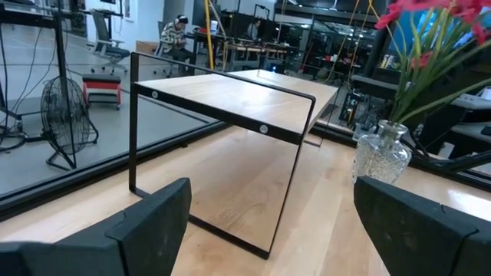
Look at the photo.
How far is the vase at x=382, y=157 from where the fingertips are? Spell it out.
Fourteen inches
